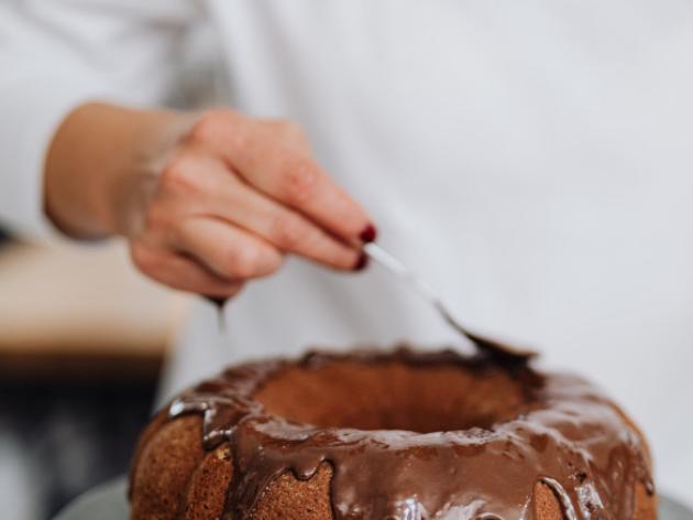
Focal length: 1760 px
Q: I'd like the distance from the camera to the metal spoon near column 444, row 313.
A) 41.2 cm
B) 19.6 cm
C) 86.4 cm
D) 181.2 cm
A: C
